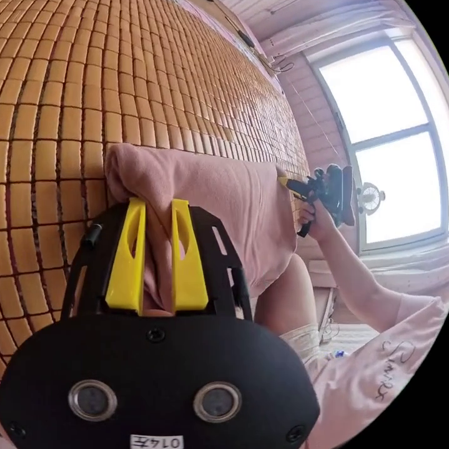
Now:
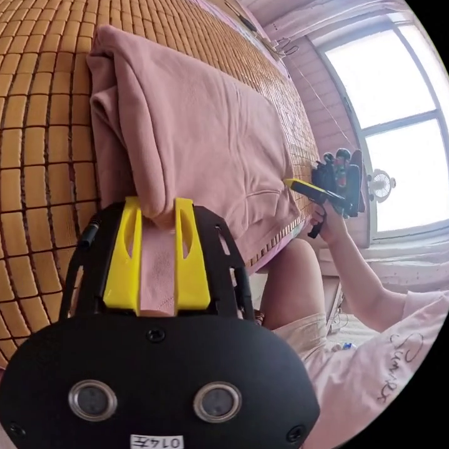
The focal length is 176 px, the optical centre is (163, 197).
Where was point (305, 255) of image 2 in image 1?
[296, 268]
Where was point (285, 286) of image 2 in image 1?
[276, 297]
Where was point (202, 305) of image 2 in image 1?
on the gripper
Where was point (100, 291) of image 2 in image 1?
on the gripper
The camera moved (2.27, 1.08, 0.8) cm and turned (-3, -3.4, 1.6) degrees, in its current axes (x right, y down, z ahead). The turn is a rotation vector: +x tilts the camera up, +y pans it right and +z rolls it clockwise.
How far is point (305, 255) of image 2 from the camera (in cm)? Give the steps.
In image 1: (296, 268)
Lens distortion: too large to triangulate
Estimated depth: about 46.0 cm
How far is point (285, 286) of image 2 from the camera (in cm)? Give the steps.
In image 1: (276, 297)
Lens distortion: too large to triangulate
Estimated depth: about 42.5 cm
